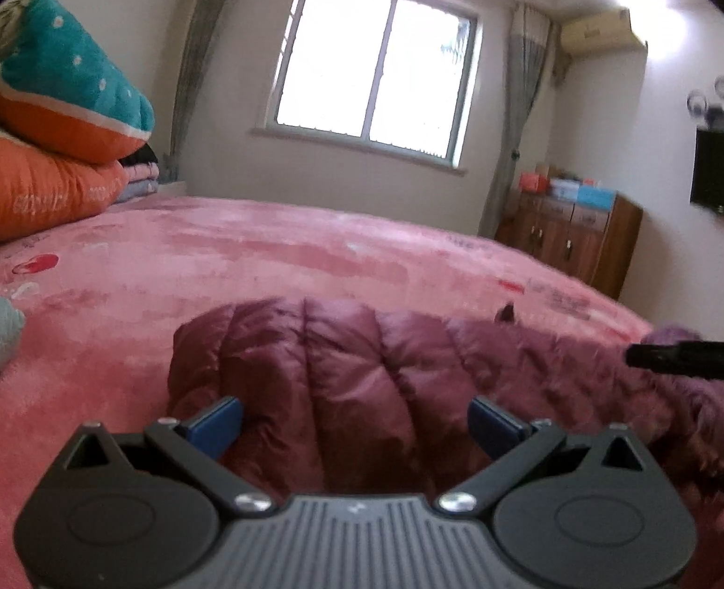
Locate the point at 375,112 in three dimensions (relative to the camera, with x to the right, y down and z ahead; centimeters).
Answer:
(9.4, -123.1, 213.5)

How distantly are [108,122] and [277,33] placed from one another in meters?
1.818

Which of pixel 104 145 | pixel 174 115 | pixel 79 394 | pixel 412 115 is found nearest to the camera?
pixel 79 394

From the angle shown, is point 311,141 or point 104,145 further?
point 311,141

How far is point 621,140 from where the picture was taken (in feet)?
5.088

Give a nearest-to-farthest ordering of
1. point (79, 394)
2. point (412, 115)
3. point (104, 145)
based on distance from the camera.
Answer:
point (79, 394) → point (104, 145) → point (412, 115)

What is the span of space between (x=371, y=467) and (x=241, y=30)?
252.1 cm

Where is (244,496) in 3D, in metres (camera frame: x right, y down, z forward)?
(-0.024, 0.041, 0.061)

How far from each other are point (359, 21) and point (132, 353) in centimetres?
254.8

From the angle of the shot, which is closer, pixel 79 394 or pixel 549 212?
pixel 79 394

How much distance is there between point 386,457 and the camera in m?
0.143

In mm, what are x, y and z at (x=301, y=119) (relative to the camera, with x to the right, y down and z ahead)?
(-384, -1138, 2056)

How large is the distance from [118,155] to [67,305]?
60.1 cm

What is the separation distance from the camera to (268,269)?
0.477 m

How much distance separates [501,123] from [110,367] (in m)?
2.673

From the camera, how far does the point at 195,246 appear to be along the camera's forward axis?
0.539m

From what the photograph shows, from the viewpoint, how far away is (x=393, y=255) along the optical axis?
691 millimetres

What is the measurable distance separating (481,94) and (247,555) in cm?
271.3

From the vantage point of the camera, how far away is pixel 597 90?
170.6 centimetres

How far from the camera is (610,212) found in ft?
4.615

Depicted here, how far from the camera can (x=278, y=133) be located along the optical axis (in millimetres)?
2006

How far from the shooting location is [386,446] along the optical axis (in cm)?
14.4
